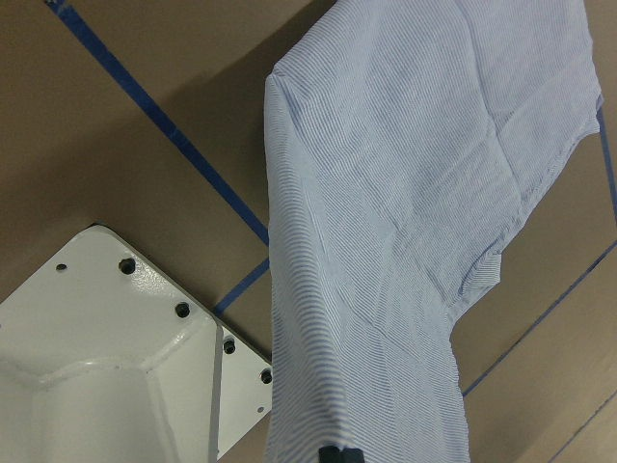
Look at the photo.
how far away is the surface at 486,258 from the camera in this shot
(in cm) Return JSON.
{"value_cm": 50.6}
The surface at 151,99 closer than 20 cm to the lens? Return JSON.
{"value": false}
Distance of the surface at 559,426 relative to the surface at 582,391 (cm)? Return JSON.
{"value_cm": 8.0}
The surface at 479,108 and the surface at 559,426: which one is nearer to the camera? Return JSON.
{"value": "surface at 479,108"}
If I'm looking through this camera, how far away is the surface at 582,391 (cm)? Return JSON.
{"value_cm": 81.2}
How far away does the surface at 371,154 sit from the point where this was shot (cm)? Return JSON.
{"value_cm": 36.4}
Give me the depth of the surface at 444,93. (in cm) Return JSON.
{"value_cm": 38.6}
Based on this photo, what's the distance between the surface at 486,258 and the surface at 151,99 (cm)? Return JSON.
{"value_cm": 38.6}
